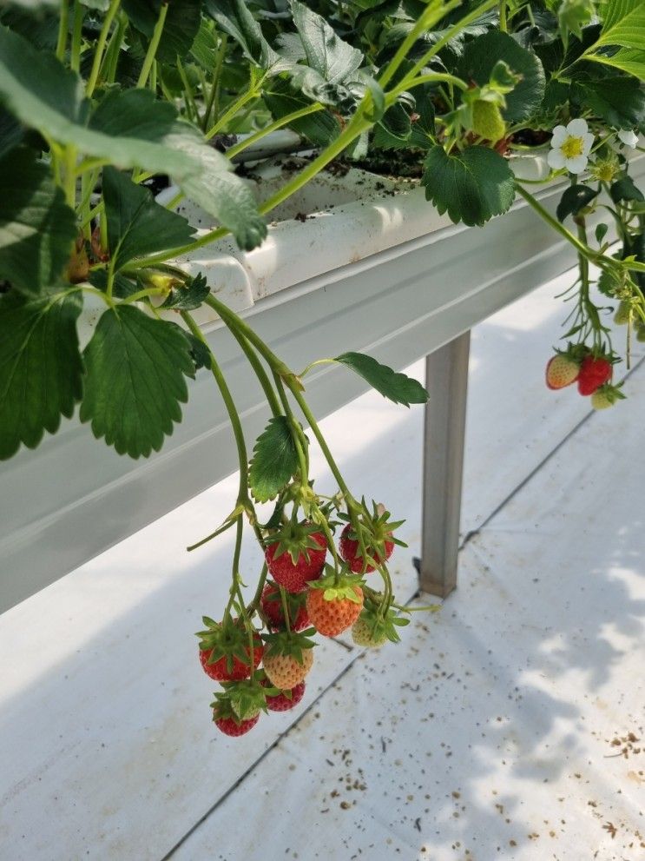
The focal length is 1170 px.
[request] how wide is the orange strawberry at x=334, y=603, more than 6.9 cm? Answer yes or no.
[reply] no
[request] I'd like to know the width of the ripe red strawberry at x=296, y=555. Report lengths in cm.
[reply] The ripe red strawberry at x=296, y=555 is approximately 3.2 cm in width.
[request] Tell me the width of the green stem at x=279, y=195 in the real world. Report lengths in cm.
[reply] The green stem at x=279, y=195 measures 0.5 cm across.
[request] Is the breadth of the metal support post at x=444, y=464 smaller than 7.6 cm? Answer yes or no.
[reply] yes
